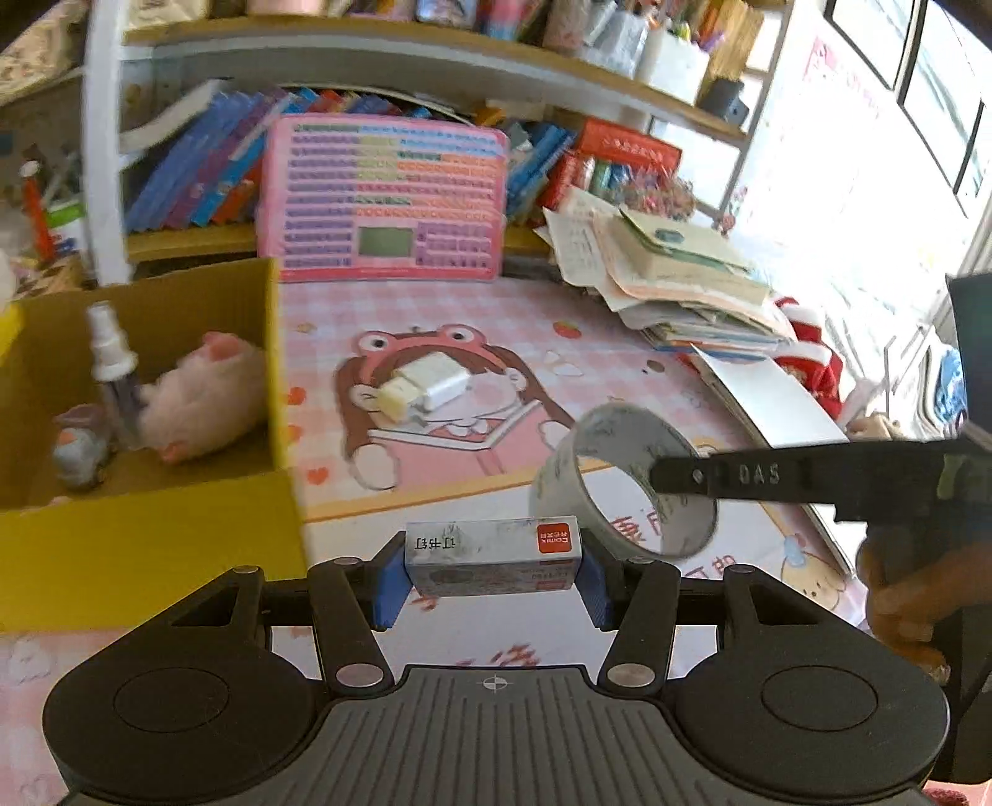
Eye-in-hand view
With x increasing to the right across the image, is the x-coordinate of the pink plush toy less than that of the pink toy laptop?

yes

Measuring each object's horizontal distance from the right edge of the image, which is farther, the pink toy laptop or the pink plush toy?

the pink plush toy

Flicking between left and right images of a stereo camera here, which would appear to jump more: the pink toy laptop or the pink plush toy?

the pink plush toy

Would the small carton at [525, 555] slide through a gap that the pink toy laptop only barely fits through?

yes

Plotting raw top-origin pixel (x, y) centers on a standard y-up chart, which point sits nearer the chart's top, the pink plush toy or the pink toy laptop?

the pink plush toy

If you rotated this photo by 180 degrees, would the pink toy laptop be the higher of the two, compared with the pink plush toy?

no

